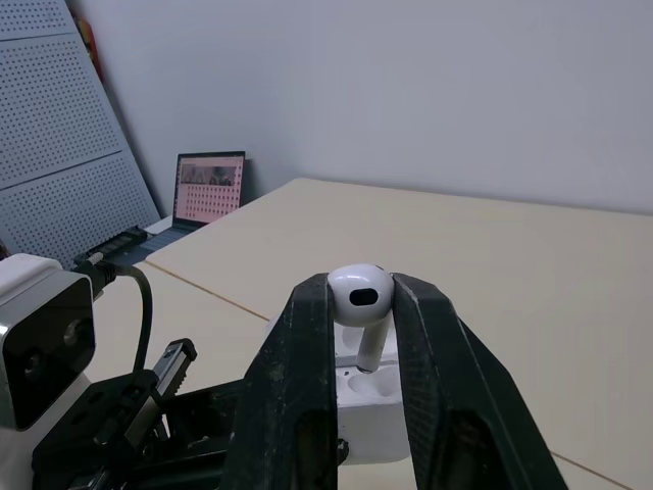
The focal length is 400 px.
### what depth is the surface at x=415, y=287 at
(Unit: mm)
Approx. 87 mm.

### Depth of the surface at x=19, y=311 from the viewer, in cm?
Approx. 11.6 cm.

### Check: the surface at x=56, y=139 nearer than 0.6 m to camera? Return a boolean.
False

